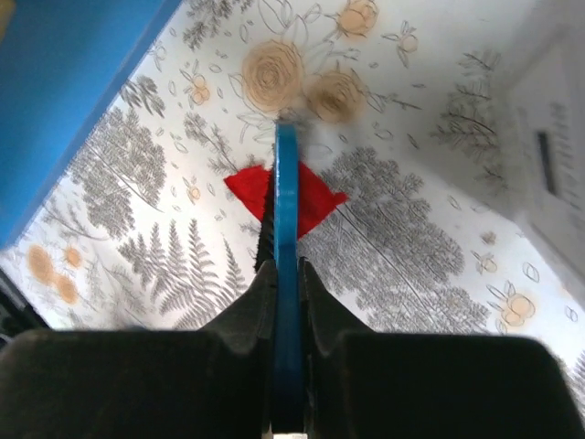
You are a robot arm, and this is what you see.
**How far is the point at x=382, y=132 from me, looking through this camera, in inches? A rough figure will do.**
7 in

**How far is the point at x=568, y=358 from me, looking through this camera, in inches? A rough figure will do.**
7 in

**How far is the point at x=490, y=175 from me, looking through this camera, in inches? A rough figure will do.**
7 in

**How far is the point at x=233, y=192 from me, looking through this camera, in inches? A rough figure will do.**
9 in

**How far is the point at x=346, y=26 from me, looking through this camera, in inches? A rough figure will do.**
7 in

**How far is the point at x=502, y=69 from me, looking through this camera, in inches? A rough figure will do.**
6 in

